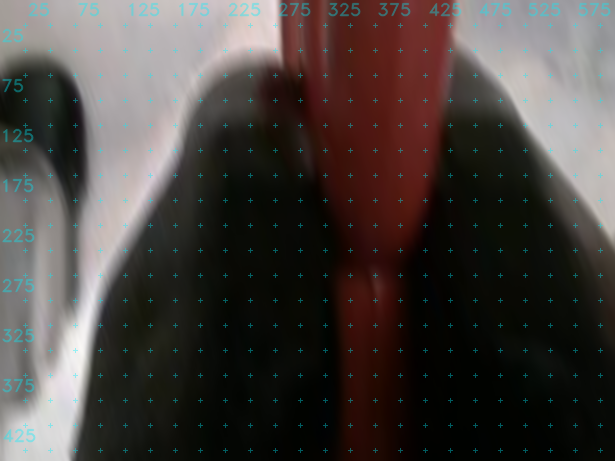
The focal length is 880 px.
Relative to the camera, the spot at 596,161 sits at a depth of 694 mm.
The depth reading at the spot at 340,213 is 65 mm.
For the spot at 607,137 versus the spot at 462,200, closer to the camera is the spot at 462,200.
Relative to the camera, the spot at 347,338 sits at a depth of 66 mm.
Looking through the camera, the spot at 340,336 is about 65 mm away.
